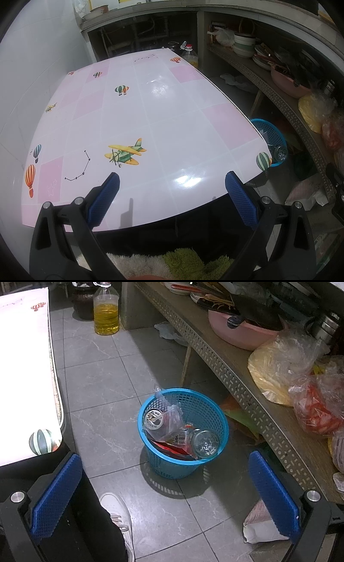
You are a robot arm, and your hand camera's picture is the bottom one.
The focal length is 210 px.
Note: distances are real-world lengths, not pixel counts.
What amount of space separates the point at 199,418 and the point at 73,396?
1.799 ft

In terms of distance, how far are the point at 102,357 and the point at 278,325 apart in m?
0.84

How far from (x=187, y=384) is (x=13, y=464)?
718 millimetres

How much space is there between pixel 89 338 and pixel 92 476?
32.71 inches

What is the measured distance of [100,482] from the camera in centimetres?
63.8

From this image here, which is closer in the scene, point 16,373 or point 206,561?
point 16,373

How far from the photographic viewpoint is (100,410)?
803 mm

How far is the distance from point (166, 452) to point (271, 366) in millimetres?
328

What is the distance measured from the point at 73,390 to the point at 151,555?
73.2cm

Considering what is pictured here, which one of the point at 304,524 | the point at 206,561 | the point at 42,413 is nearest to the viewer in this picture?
the point at 304,524

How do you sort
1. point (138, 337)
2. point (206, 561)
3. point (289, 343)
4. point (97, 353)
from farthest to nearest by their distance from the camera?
point (138, 337)
point (97, 353)
point (206, 561)
point (289, 343)

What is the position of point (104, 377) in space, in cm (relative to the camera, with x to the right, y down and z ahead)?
(-31.4, -20.4, 91.3)

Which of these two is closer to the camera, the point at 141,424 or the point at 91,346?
the point at 141,424

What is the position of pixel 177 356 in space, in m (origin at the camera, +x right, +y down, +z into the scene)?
(0.031, -0.355, 1.081)

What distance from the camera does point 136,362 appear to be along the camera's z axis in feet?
3.30

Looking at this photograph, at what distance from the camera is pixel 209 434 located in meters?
0.51

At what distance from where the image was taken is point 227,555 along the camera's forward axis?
54.5 centimetres

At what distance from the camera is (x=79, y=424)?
746mm

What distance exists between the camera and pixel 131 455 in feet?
2.34

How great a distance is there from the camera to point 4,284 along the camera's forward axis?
37.32 inches

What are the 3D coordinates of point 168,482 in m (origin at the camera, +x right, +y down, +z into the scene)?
(-0.009, 0.204, 0.676)

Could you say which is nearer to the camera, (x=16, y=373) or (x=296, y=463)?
(x=16, y=373)

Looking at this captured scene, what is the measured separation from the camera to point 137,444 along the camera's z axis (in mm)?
742
